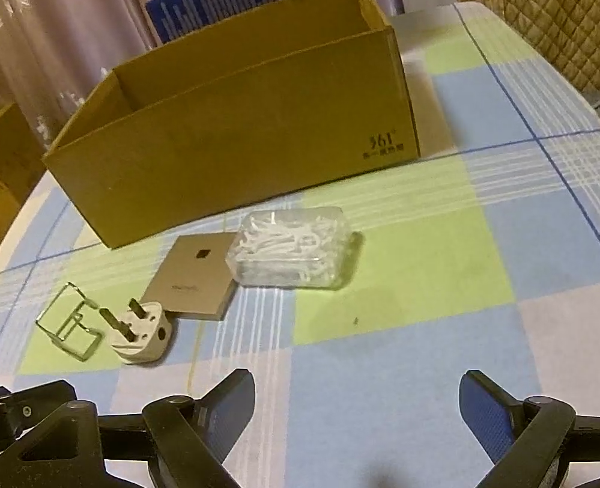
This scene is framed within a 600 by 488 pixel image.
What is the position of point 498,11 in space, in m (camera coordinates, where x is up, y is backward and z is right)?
(0.392, -0.622, 0.313)

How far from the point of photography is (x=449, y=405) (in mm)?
226

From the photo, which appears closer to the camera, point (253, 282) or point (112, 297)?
point (253, 282)

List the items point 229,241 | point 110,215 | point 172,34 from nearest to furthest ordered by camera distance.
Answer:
1. point 229,241
2. point 110,215
3. point 172,34

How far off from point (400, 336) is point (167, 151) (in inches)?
9.87

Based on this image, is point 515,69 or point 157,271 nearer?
point 157,271

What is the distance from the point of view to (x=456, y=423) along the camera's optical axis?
0.713 feet

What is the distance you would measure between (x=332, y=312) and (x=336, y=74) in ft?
0.60

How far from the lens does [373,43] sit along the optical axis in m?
0.32

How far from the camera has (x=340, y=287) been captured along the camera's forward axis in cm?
31.8

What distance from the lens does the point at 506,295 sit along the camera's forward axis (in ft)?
0.86

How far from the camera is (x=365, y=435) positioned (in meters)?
0.23

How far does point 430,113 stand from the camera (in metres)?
0.45

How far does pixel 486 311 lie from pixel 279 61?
23.5cm

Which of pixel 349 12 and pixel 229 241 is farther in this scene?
pixel 349 12

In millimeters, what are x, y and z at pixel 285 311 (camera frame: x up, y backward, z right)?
(-48, -317, -11)

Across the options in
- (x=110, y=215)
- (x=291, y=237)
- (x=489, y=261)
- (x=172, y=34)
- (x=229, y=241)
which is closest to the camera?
(x=489, y=261)

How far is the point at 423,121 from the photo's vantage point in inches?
17.22

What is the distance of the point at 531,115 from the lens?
1.287 ft

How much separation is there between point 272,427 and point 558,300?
0.636ft

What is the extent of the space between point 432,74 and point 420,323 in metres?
0.36

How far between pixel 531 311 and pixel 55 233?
55.8 centimetres

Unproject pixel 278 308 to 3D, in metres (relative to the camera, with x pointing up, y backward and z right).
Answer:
(-0.046, -0.322, -0.015)
